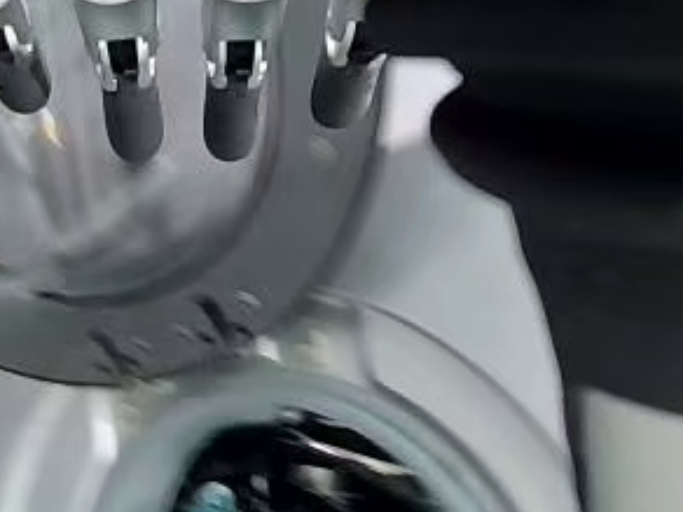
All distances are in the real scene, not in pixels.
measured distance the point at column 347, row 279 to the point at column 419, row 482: 12.4 cm.
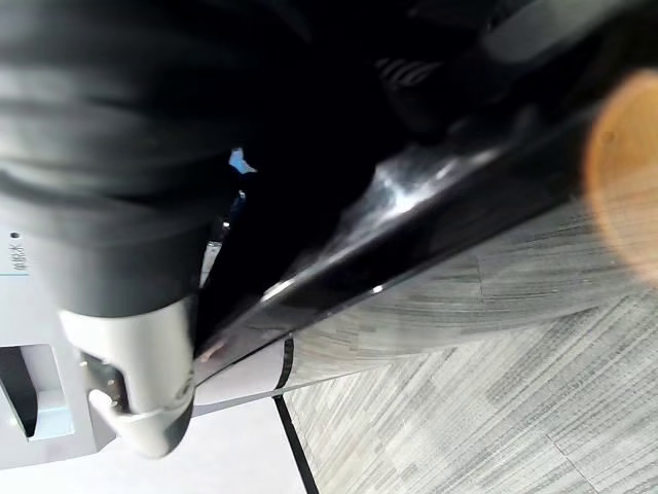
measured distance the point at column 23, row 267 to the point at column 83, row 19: 15.7 cm.
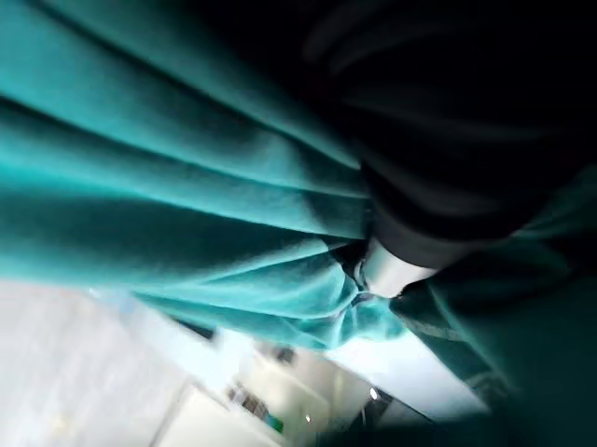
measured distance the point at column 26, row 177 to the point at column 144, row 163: 2.7 cm.
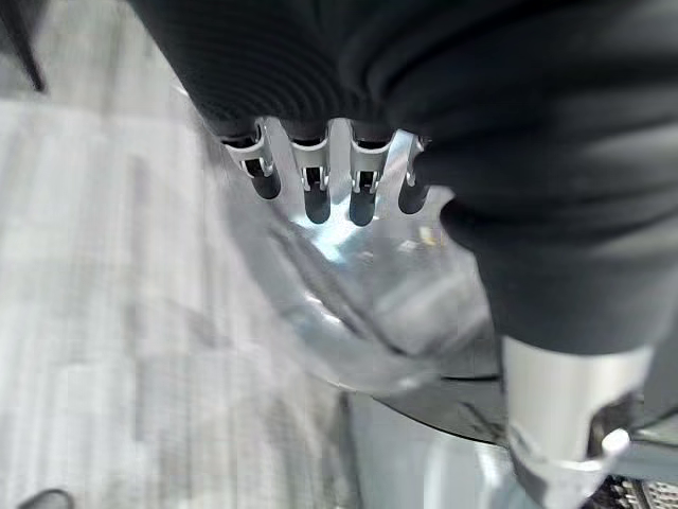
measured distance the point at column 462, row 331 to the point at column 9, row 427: 55.8 cm.
